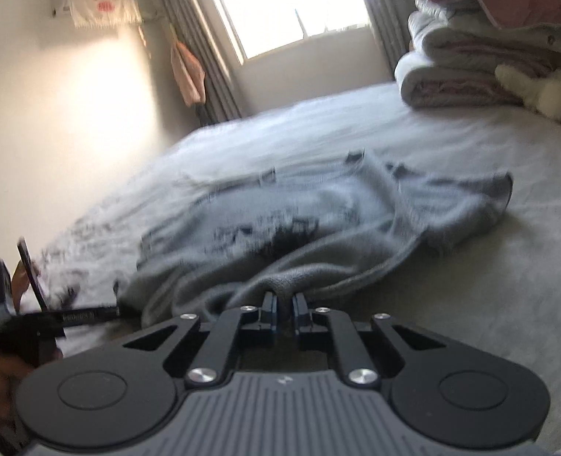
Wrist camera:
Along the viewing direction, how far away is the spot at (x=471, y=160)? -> ~0.31 m
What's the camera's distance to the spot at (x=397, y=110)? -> ~0.65 m
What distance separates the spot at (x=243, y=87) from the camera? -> ~2.41 m
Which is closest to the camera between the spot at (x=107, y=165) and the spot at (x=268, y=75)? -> the spot at (x=107, y=165)
